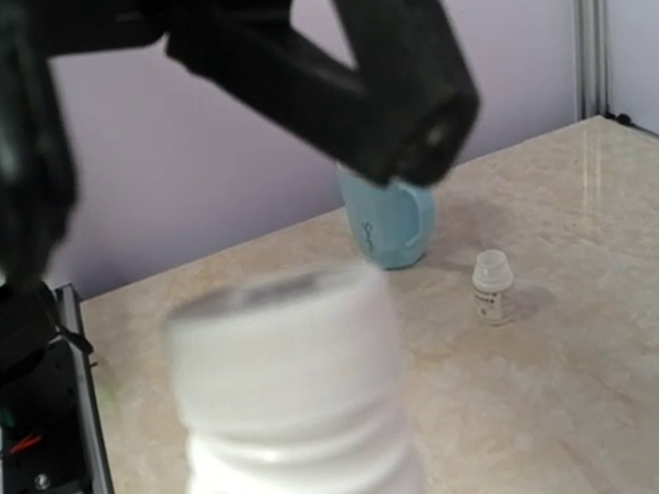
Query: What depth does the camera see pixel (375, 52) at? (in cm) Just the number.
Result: 8.3
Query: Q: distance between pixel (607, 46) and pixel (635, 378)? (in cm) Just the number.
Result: 57.2
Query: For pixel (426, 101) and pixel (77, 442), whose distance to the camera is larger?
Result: pixel (77, 442)
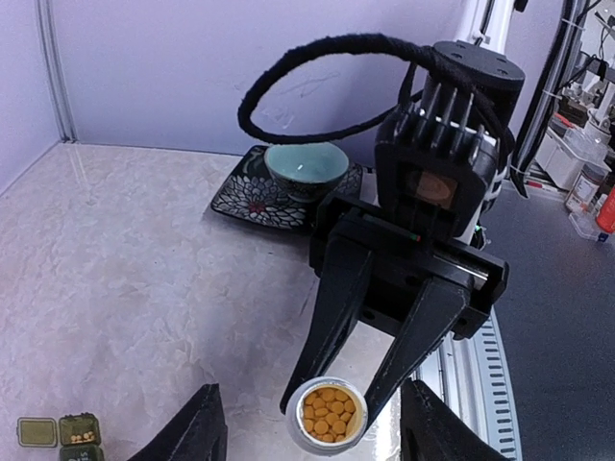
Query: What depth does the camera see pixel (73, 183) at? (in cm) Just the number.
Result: 50.1
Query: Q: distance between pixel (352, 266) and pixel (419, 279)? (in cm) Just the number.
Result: 3.1
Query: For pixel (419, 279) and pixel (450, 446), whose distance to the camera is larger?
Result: pixel (419, 279)
